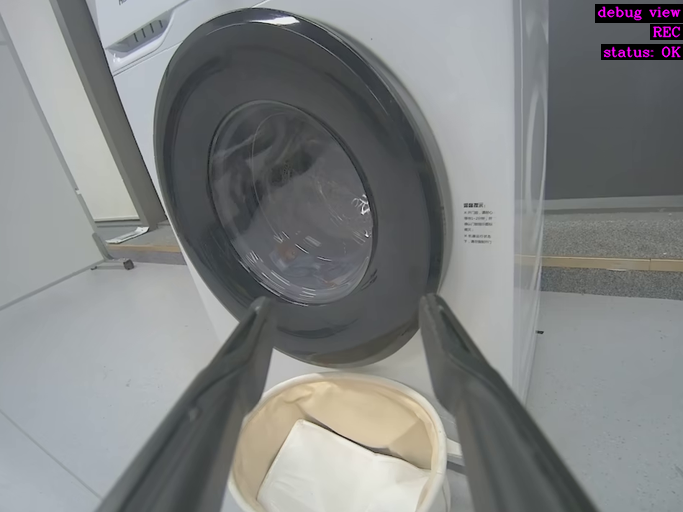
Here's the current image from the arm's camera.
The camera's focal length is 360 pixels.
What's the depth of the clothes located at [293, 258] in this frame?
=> 0.589 m.
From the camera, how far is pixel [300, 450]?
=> 0.562 m.
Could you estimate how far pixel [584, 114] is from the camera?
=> 1.053 m.
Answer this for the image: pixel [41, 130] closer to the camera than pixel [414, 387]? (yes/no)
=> No.
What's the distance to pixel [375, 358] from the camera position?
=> 0.486 m.
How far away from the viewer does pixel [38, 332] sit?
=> 1.478 m.
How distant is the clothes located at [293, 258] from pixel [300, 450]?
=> 0.305 m.
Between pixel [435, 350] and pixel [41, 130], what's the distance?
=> 2.172 m.
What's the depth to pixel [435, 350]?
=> 0.085 m.
